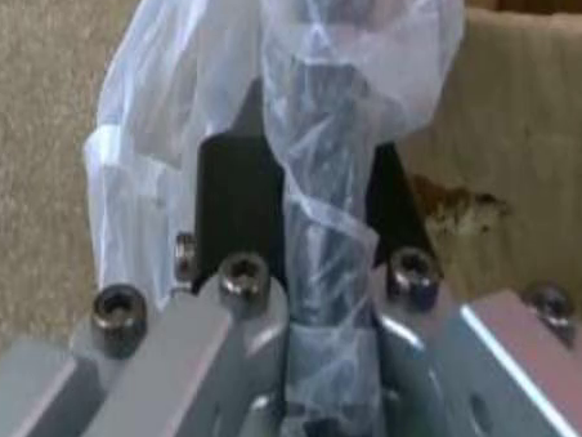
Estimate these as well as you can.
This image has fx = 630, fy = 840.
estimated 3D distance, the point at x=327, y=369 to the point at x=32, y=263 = 27.5 centimetres
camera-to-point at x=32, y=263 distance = 33.5 centimetres
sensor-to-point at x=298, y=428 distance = 10.6 centimetres
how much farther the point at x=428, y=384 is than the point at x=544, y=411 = 2.1 centimetres
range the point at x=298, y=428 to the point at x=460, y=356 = 2.8 centimetres
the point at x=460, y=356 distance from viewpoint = 9.2 centimetres
